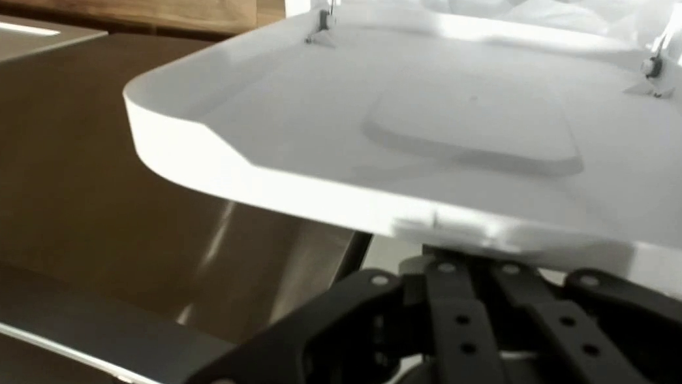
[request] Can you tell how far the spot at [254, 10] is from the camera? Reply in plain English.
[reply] Roughly 39.2 inches.
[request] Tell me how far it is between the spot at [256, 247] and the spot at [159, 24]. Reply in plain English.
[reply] Around 33.8 inches.
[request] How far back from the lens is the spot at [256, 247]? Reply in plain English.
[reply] Looks like 15.1 inches.
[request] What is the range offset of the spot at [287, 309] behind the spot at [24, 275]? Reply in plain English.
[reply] I'd say 2.1 inches.
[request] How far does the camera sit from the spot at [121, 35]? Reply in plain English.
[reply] 37.2 inches from the camera.
